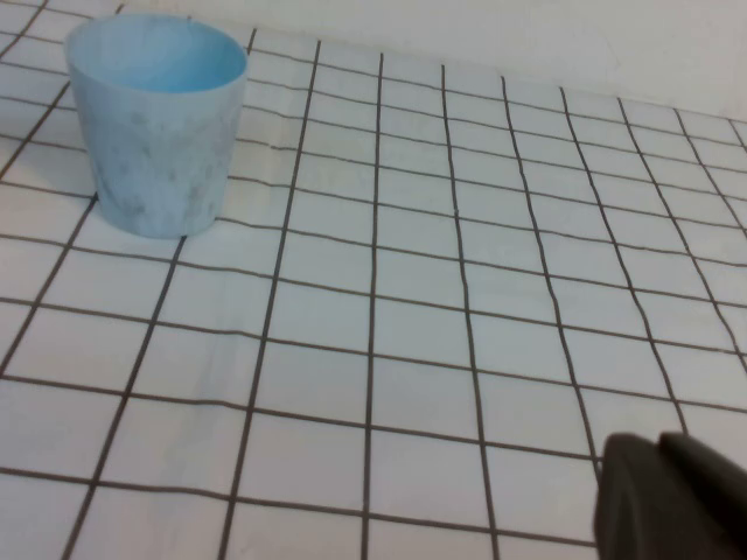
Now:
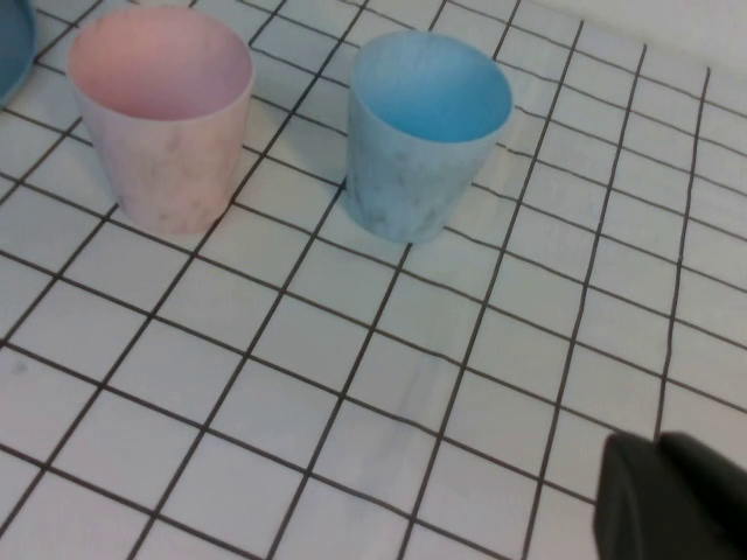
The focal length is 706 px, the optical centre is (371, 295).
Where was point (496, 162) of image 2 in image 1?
[262, 159]
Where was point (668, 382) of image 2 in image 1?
[471, 313]
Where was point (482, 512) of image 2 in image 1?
[312, 472]
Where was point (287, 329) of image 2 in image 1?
[47, 340]
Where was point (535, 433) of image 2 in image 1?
[353, 384]
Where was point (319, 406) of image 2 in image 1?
[98, 410]
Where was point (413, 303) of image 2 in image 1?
[196, 291]
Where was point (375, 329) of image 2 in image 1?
[156, 322]
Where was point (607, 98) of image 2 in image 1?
[357, 98]
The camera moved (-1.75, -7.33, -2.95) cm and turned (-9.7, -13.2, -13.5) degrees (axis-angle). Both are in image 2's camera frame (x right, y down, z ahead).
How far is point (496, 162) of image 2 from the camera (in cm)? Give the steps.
Match in image 1: (262, 159)
Lens distortion: small
Without the rotation = (262, 159) rotated by (9.7, 13.2, 13.5) degrees = (474, 27)
Shift in y = 27 - 162 = -135 px
Pixels from centre = 27 - 295 = -268 px
Depth = (focal length × move down - pixels from centre × move ahead) / shift = (706 × (-7.33) - (-268) × (-2.95)) / (-135) = (-5174.98 - 790.6) / (-135) = -5965.58 / (-135) = 44.2 cm
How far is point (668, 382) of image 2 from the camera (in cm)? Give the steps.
Match in image 1: (471, 313)
Lens distortion: small
Without the rotation = (471, 313) rotated by (9.7, 13.2, 13.5) degrees = (653, 235)
Shift in y = 235 - 382 = -147 px
Pixels from centre = 235 - 295 = -60 px
Depth = (focal length × move down - pixels from centre × move ahead) / shift = (706 × (-7.33) - (-60) × (-2.95)) / (-147) = (-5174.98 - 177) / (-147) = -5351.98 / (-147) = 36.4 cm
